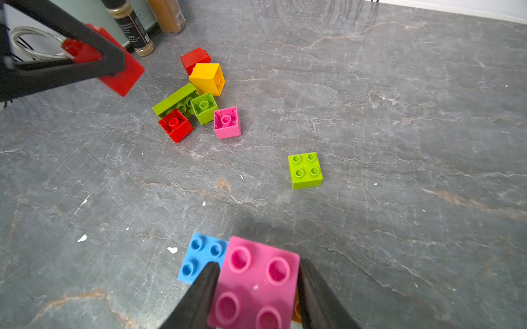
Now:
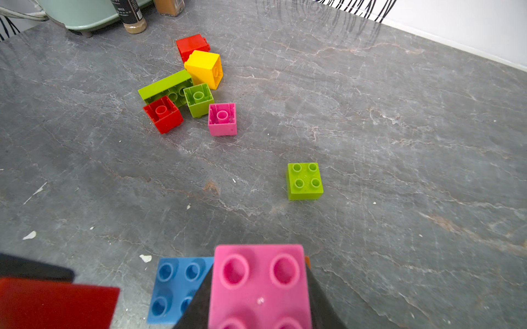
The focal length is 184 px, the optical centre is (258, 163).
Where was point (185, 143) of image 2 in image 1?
[197, 148]
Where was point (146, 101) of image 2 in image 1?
[160, 116]
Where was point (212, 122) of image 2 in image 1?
[217, 126]
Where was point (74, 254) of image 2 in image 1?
[116, 251]
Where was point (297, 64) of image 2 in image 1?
[293, 60]
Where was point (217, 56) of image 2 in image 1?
[217, 65]
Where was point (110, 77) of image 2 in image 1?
[128, 98]
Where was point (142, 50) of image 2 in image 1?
[153, 70]
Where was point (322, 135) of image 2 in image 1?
[322, 125]
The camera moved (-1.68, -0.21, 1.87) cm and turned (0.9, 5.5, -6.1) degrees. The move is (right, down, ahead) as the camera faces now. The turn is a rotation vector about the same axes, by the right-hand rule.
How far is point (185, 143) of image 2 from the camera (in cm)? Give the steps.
Match in image 1: (197, 148)
Lens distortion: small
Without the rotation = (197, 148) rotated by (-0.9, -5.5, 6.1) degrees = (179, 143)
Disparity in x = 179 − 185 = -6 px, too small to triangulate
Depth ≈ 22.7 cm
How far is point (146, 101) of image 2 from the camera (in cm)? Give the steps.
Match in image 1: (160, 116)
Lens distortion: small
Without the rotation = (160, 116) rotated by (-0.9, -5.5, 6.1) degrees = (142, 105)
Disparity in x = 142 − 146 = -4 px, too small to triangulate
Depth ≈ 22.3 cm
